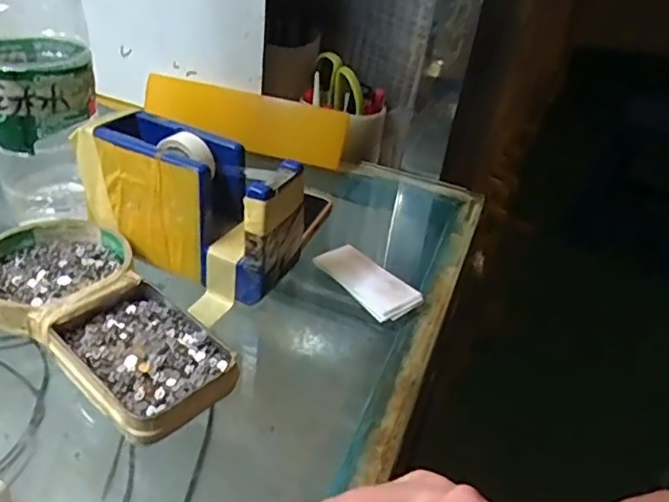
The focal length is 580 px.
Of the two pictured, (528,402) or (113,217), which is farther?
(528,402)

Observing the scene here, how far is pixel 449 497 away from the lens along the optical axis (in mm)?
208

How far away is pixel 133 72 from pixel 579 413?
1864 mm

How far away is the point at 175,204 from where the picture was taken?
0.331m

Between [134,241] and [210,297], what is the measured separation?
63 millimetres

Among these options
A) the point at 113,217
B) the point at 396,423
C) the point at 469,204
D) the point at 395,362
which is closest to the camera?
the point at 396,423

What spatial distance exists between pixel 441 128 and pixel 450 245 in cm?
31.5

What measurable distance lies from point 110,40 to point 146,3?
0.058m

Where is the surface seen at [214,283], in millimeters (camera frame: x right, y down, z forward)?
(-72, 19, 347)

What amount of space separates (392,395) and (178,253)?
0.496ft

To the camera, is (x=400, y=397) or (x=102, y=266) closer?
(x=400, y=397)

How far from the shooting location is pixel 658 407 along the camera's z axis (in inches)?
74.62

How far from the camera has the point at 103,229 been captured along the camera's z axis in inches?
14.21

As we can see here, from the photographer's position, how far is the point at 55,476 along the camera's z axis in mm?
427

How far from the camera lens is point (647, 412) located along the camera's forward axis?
190.6 cm

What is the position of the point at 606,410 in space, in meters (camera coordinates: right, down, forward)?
(0.933, 0.548, 1.978)

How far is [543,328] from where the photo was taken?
6.529ft

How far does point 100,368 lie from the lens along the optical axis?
0.931 feet

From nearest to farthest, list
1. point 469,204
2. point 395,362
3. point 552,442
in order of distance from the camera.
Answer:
1. point 395,362
2. point 469,204
3. point 552,442

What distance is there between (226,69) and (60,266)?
10.05 inches

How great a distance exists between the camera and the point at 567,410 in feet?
6.285

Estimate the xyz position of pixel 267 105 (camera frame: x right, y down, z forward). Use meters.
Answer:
(-0.059, -0.128, 0.507)

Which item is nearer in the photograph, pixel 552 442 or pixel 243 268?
pixel 243 268
